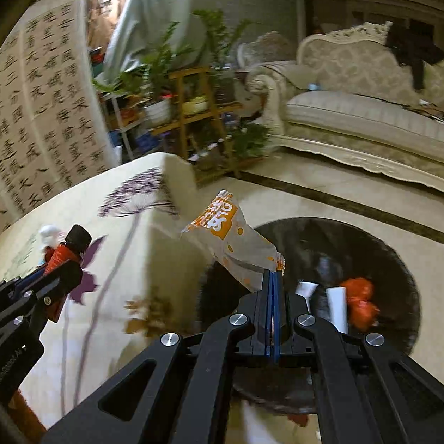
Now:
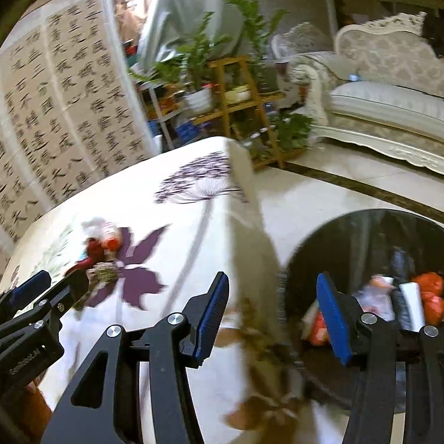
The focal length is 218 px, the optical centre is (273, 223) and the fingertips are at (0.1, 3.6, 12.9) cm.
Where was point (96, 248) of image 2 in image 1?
[51, 255]
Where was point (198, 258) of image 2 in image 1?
[122, 263]
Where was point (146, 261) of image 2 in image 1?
[88, 266]
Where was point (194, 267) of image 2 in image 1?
[118, 271]
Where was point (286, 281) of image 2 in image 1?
[204, 285]
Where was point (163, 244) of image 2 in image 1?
[100, 252]
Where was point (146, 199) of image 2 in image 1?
[92, 213]
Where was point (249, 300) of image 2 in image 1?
[166, 299]
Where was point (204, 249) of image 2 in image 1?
[127, 256]
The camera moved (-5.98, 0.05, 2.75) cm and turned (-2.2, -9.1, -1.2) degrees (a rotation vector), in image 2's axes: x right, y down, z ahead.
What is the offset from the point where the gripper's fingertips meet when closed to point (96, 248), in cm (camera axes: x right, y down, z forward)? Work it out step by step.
In image 1: (51, 255)
Lens distortion: too large to triangulate
Estimated depth ≈ 18.3 cm
Right of the camera ≈ -19.8 cm
Down from the camera ≈ 2.8 cm
From the fingertips = (right, down, depth) - fingertips = (-19.8, 2.8, 18.3) - (0.1, 3.6, 12.9) = (-19.9, -0.8, 5.4) cm
If I closed now, would that point be between the fingertips? no
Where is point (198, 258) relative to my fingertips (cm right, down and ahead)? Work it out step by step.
In image 1: (122, 263)
Lens distortion: too large to triangulate
Estimated depth ≈ 17.9 cm
Right of the camera ≈ -6.5 cm
Down from the camera ≈ 3.0 cm
From the fingertips = (right, down, depth) - fingertips = (-6.5, 3.0, 17.9) - (0.1, 3.6, 12.9) = (-6.6, -0.6, 5.0) cm
If I closed now, would that point be between the fingertips? no
